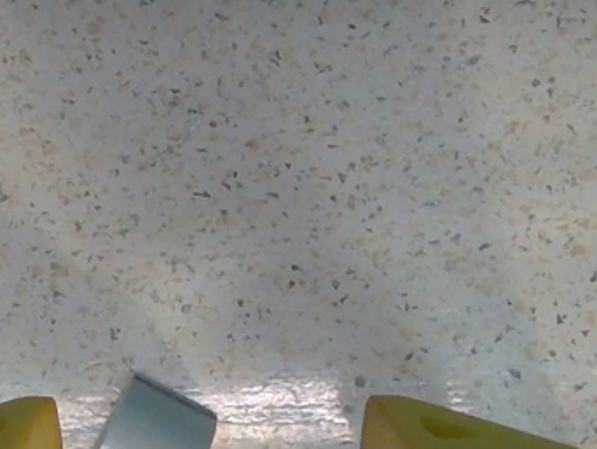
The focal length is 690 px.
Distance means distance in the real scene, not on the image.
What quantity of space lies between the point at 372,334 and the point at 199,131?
0.285ft

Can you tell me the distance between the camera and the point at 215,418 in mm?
232

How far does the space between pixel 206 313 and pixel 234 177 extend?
0.151 feet

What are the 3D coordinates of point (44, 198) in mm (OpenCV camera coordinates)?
(-83, -8, 214)

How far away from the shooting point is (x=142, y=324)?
0.224m

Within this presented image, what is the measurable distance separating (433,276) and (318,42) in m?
0.084

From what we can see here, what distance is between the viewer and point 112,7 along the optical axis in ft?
0.672

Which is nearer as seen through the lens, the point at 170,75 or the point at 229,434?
the point at 170,75

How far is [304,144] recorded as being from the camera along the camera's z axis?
219mm

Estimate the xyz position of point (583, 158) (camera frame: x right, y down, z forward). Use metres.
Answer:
(0.089, -0.021, 0.227)

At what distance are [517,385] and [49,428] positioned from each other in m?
0.186

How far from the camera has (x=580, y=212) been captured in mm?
230

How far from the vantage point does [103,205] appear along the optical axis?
0.216 m

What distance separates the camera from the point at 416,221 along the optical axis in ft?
0.742

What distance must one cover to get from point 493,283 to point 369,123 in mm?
66

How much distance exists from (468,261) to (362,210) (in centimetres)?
3.8

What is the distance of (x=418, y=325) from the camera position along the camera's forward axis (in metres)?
0.233

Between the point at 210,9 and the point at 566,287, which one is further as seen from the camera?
the point at 566,287

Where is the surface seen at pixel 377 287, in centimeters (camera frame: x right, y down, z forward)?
(2.5, 2.0, 22.9)

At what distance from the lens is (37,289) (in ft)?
0.719
